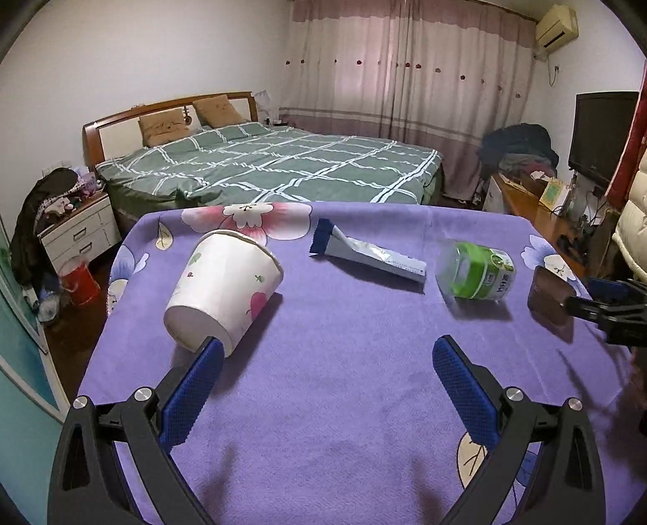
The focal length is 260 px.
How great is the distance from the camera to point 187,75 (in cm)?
168.2

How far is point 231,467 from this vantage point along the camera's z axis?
10.3cm

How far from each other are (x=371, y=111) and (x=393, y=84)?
44.6cm

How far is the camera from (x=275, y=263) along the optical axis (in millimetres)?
208

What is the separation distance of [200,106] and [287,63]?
153.5 centimetres

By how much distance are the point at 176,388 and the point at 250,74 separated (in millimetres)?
3263

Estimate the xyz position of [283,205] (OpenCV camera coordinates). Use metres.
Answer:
(-0.050, -0.072, 0.317)

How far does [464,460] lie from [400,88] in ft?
10.19

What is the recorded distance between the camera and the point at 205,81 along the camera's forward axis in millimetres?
1882

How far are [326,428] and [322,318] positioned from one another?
0.300ft

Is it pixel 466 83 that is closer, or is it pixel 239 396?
pixel 239 396

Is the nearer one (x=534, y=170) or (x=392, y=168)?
(x=392, y=168)

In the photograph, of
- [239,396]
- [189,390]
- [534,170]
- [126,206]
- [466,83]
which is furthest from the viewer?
[466,83]

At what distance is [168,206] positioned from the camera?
0.97 m

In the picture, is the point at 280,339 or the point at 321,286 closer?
the point at 280,339

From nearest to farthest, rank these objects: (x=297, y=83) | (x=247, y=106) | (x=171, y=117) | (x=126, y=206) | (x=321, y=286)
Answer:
(x=321, y=286) < (x=126, y=206) < (x=171, y=117) < (x=247, y=106) < (x=297, y=83)

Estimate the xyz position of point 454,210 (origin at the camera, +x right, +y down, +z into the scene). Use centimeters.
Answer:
(19.8, -8.0, 34.8)

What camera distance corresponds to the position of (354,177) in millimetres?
1050

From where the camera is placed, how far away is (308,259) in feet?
0.88

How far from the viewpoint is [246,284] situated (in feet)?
0.56

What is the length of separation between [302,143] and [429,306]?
5.896 ft

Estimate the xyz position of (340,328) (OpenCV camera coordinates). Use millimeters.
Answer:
(13, 51, 197)

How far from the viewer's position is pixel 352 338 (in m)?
0.19
